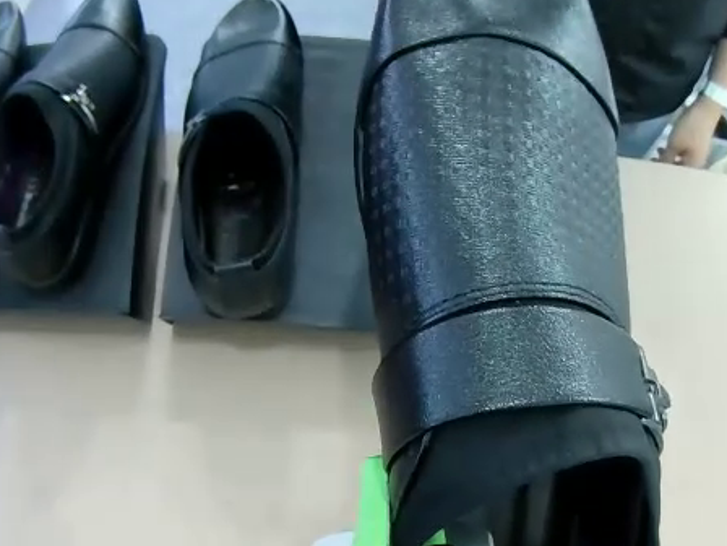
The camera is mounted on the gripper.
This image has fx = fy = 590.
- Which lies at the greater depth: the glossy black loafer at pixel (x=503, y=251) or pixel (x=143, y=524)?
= pixel (x=143, y=524)
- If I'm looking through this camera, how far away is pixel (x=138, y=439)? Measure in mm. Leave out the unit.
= 437
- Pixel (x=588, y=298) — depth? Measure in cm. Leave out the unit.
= 12.1
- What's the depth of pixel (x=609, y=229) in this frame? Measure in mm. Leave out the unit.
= 135
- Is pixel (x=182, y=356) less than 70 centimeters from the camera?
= yes
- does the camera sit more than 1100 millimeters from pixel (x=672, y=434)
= no
